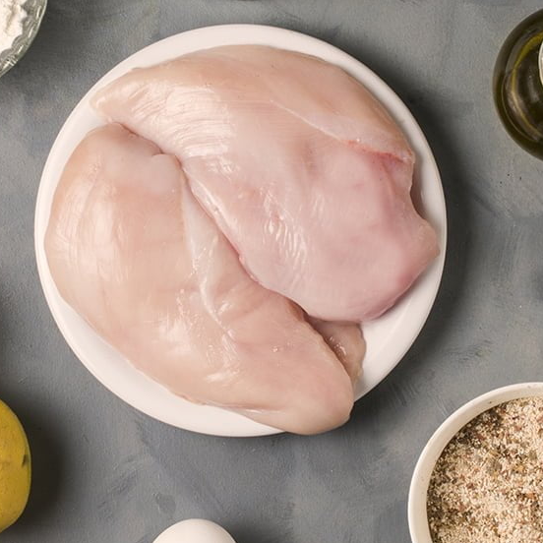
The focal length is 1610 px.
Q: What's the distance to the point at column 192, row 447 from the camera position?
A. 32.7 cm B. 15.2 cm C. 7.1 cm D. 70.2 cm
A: D. 70.2 cm
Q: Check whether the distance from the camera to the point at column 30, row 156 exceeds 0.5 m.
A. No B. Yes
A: B. Yes
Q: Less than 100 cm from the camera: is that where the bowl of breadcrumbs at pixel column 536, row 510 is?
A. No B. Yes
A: B. Yes
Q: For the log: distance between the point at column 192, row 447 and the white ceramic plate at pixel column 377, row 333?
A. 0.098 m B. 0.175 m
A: A. 0.098 m
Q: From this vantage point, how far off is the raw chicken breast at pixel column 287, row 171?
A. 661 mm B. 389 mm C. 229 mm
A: A. 661 mm
